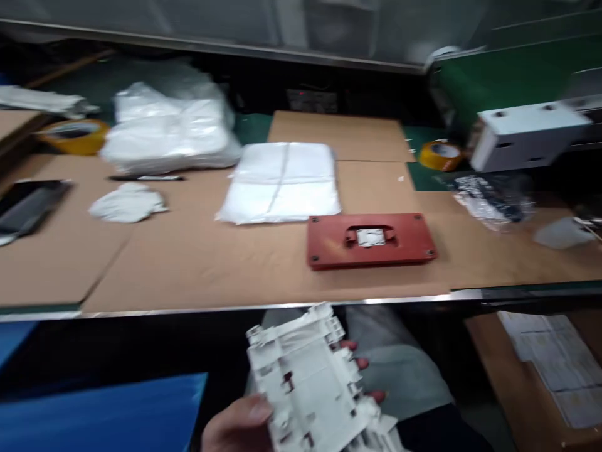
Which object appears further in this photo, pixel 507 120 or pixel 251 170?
pixel 251 170

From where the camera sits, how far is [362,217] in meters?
0.345

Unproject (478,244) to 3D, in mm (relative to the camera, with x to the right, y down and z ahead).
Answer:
(352, 52, 321)

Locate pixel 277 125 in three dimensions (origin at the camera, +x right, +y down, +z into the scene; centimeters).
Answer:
(-6.0, -38.5, 62.8)

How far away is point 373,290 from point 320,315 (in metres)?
0.135

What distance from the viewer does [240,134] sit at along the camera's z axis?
604 mm

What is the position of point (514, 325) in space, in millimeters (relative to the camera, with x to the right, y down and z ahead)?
(691, 447, 489)

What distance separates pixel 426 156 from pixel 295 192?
0.371 metres

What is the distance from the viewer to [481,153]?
225mm

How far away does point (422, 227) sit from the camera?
309 millimetres

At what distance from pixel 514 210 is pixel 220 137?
0.695m

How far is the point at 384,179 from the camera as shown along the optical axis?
18.20 inches

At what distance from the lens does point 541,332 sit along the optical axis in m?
0.454

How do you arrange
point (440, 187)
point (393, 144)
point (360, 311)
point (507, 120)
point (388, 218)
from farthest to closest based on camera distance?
point (393, 144) > point (360, 311) > point (440, 187) > point (388, 218) > point (507, 120)

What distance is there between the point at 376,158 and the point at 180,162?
1.445ft

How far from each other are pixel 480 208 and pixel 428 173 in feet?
0.601

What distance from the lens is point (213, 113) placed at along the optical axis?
0.587m

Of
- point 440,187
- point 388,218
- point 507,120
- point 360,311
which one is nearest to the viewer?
point 507,120

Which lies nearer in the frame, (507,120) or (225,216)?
(507,120)

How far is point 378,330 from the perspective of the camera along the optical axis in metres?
0.404

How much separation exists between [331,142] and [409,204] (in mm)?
329

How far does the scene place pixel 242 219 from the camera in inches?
16.86

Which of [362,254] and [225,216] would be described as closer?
[362,254]
